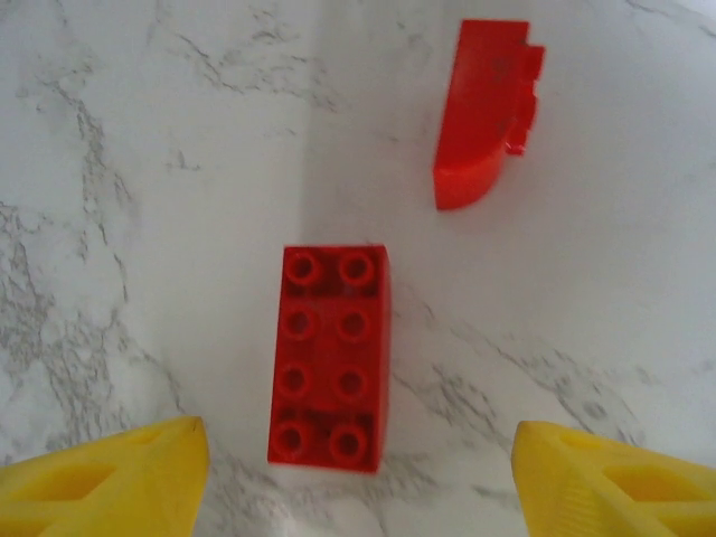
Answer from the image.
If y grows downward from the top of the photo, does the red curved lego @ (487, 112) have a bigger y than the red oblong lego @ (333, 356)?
no
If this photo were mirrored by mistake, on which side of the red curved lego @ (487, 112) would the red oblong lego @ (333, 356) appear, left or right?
right
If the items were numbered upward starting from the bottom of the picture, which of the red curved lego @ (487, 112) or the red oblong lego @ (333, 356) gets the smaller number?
the red oblong lego
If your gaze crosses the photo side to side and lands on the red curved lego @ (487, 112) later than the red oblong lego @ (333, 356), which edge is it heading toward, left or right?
right
